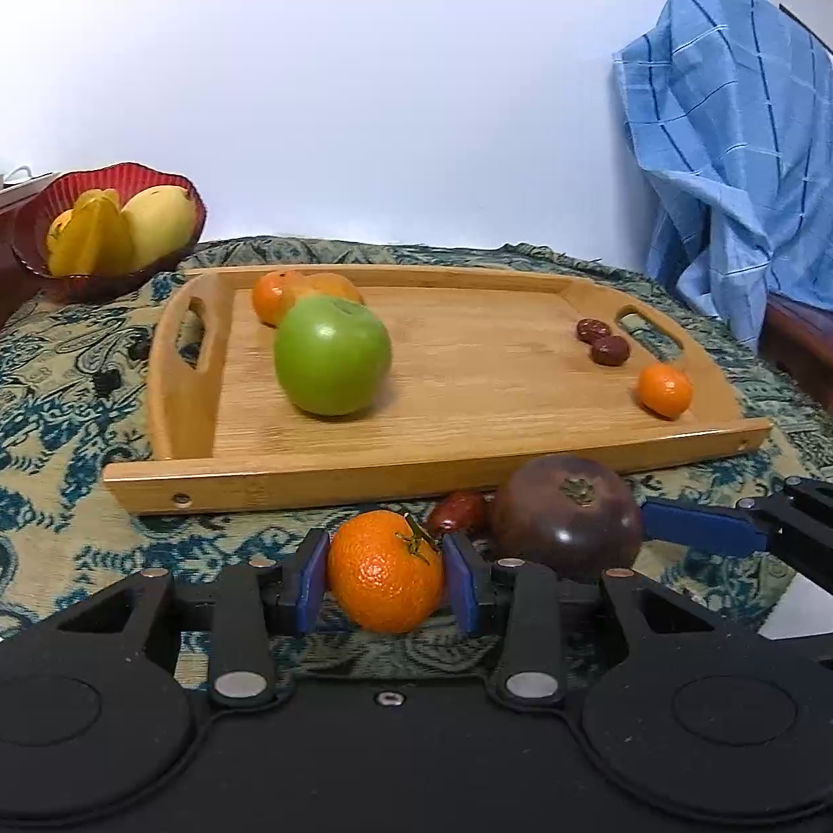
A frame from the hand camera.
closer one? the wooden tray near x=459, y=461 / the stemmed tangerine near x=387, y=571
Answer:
stemmed tangerine
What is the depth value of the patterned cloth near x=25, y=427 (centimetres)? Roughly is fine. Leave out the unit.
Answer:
24
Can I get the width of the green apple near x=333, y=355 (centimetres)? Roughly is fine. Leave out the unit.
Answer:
6
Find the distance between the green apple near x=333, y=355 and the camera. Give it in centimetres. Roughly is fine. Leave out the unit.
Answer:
23
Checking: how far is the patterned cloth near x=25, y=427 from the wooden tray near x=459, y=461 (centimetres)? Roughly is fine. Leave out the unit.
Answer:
25
